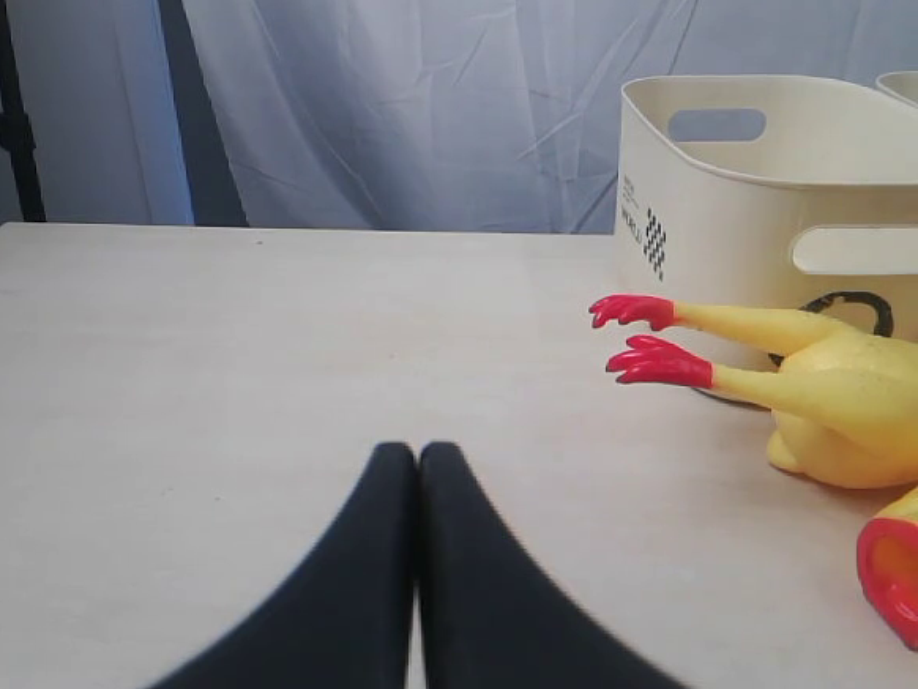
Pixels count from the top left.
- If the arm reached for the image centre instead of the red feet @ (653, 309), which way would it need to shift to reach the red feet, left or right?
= right
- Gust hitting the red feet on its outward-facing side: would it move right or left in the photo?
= left
